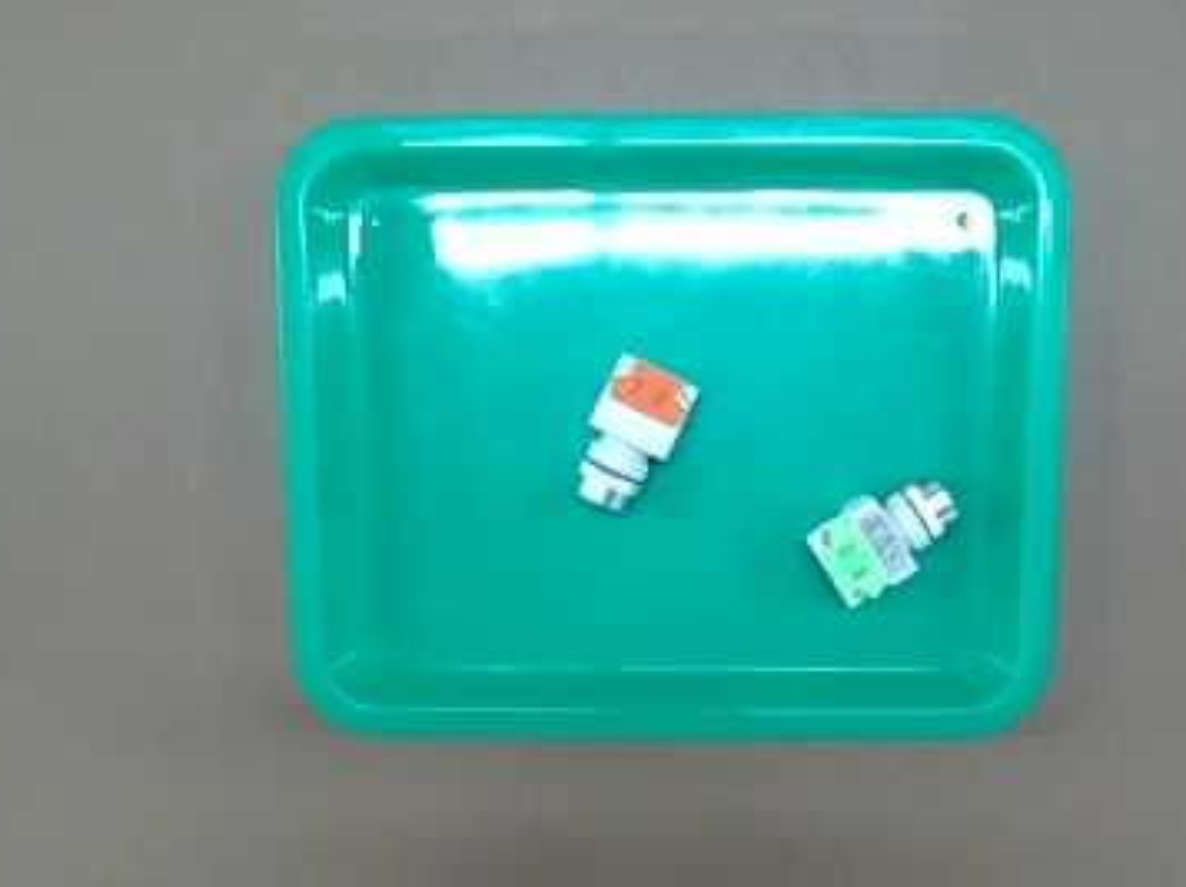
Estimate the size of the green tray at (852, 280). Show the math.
Real span ≈ 33.0 cm
Edge pixels: (284, 426), (1061, 426)
Span in pixels = 1061 - 284 = 777 px
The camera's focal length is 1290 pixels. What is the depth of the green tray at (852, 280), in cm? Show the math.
Distance = focal length × real span / span in pixels = 1290 × 33.0 / 777 = 54.8 cm
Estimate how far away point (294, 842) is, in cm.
60.4
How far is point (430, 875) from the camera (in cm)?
60.5
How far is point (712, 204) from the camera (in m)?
0.562
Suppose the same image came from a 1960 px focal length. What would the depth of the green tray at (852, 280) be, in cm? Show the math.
Distance = focal length × real span / span in pixels = 1960 × 33.0 / 777 = 83.2 cm
